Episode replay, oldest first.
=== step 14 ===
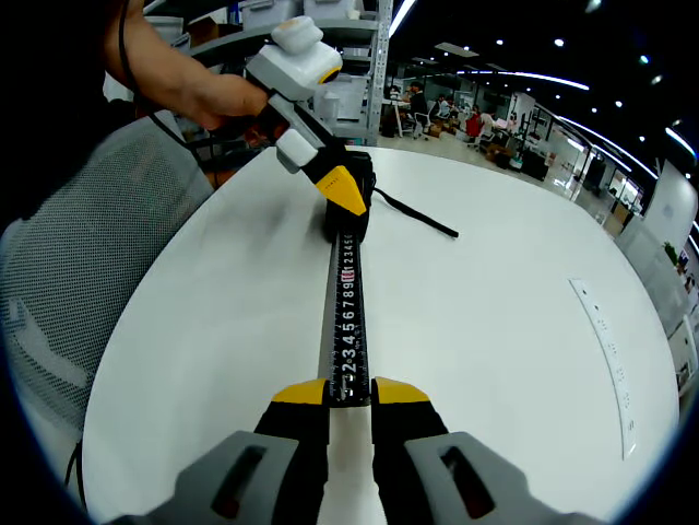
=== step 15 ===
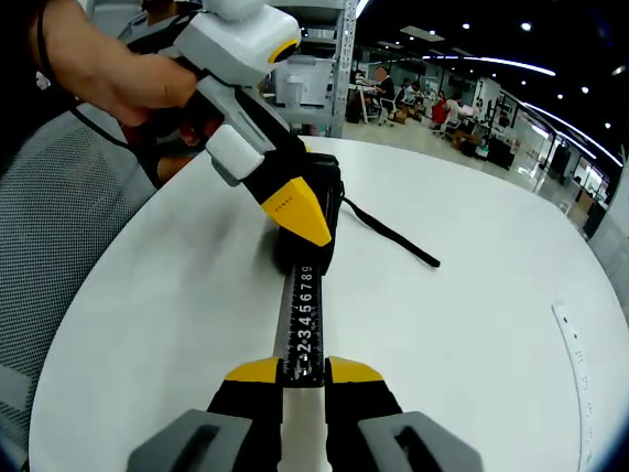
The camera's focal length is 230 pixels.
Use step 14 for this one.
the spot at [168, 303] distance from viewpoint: 6.8 inches
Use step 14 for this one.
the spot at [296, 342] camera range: 6.5 inches
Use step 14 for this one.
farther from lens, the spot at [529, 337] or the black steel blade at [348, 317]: The spot at [529, 337]
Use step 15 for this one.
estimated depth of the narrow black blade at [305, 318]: 5.4 inches
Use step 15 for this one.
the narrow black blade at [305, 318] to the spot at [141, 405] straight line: 5.4 inches
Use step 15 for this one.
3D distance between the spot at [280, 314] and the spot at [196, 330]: 2.6 inches
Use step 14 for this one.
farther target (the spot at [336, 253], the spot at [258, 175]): The spot at [258, 175]
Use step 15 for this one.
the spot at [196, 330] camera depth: 5.8 inches
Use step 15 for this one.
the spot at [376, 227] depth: 10.1 inches
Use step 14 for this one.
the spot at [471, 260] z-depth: 9.8 inches
